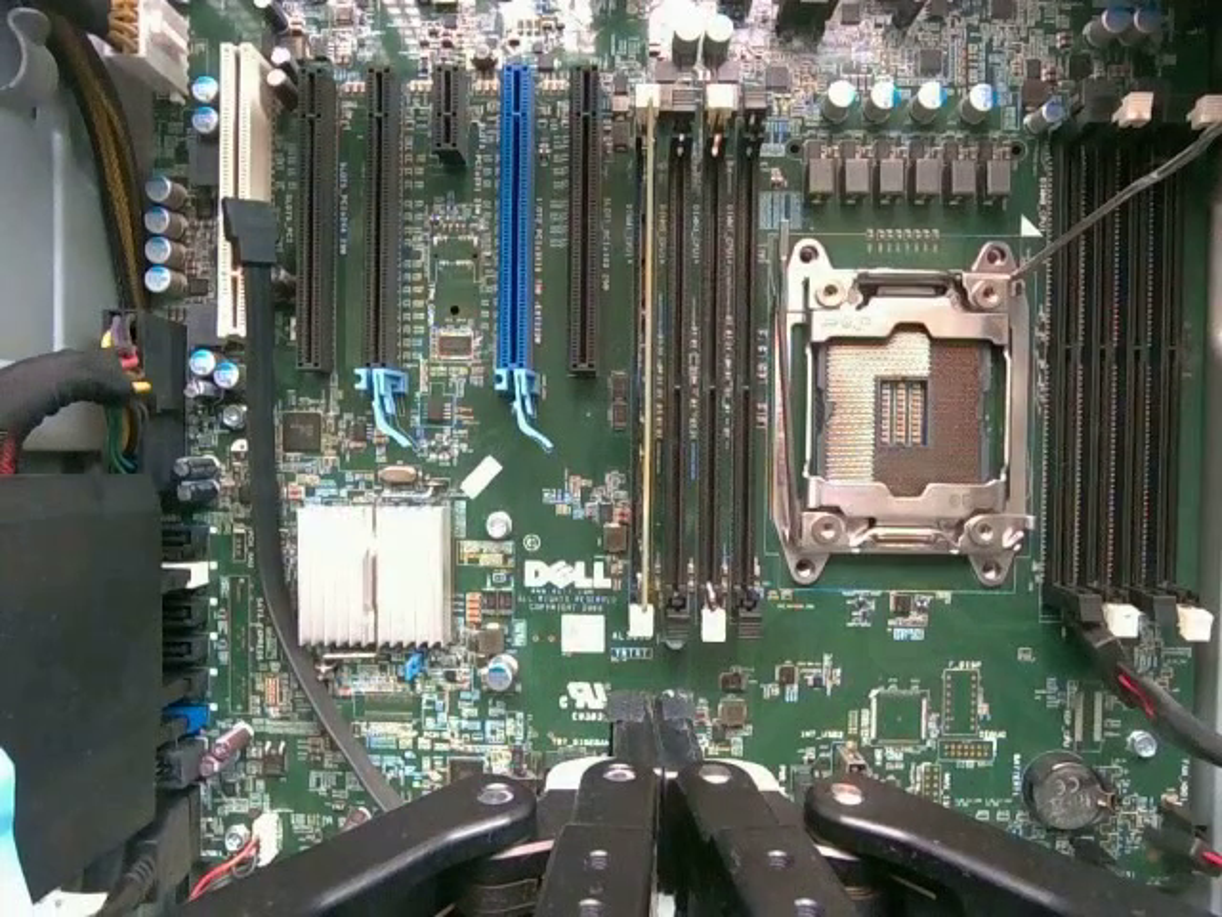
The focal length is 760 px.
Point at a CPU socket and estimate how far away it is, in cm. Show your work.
Pixel: (902, 367)
Opposite edges: (901, 552), (904, 269)
Size in pixels = sqrt((904 - 901)**2 + (552 - 269)**2) = 283 px
True size ~ 8.4 cm
Distance from the camera = focal length * true size / size in pixels = 760 * 8.4 / 283 = 22.6 cm
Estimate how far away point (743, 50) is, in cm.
22.6
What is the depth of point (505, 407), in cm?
23.0
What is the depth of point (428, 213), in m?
0.23
